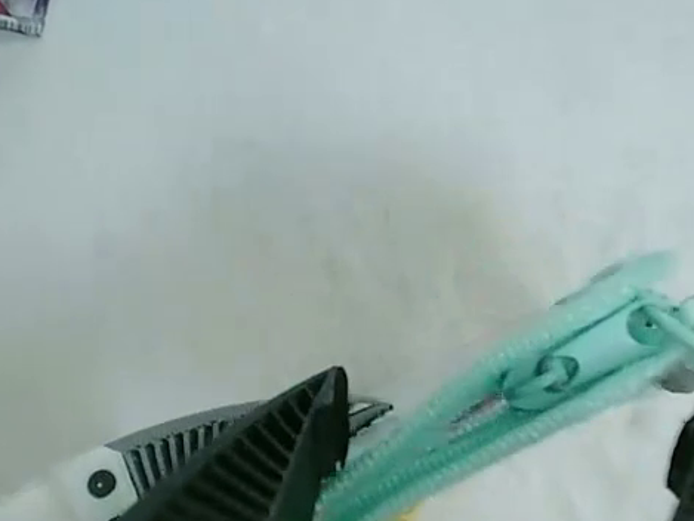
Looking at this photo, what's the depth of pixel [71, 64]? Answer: Approximately 17.0 inches.
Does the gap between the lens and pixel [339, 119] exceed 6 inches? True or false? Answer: True
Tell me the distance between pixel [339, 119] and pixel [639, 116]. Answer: Best guess: 6.2 inches.
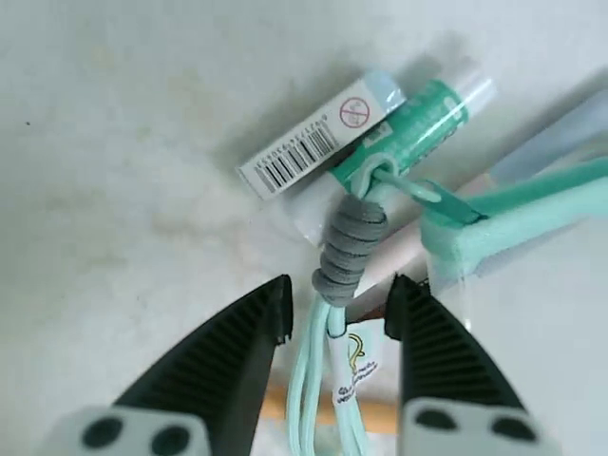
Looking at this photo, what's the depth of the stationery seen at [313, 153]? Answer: Approximately 6.4 inches.
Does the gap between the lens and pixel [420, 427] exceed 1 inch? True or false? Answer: True
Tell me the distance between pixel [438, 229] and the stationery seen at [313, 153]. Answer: Best guess: 2.1 inches.
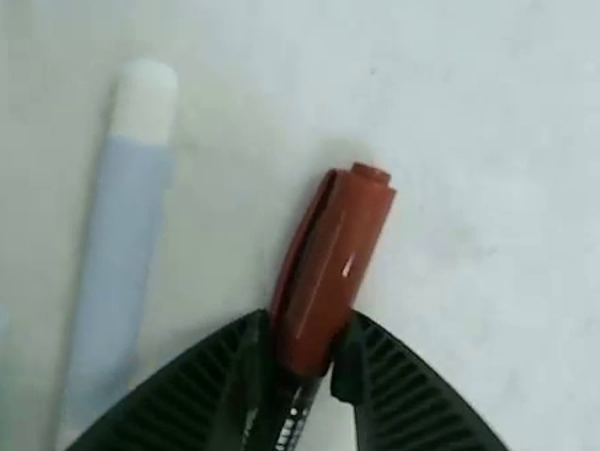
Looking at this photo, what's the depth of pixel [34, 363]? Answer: Approximately 6.1 inches.
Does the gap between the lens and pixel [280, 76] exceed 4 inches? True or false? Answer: True
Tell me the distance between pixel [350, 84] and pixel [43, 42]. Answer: Best guess: 2.7 inches.
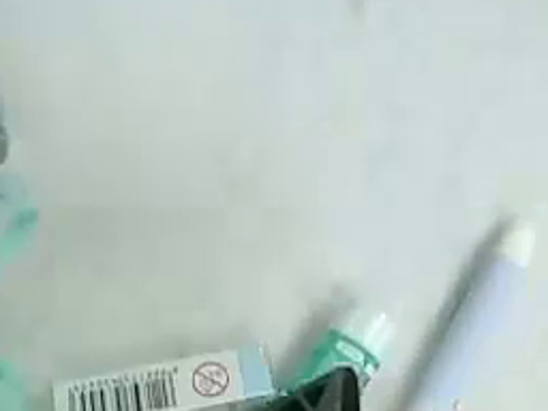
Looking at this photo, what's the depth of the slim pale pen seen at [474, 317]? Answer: Approximately 12.1 inches.
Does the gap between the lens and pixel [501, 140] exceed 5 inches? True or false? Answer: True
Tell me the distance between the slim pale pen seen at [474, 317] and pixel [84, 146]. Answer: Best guess: 5.5 inches.
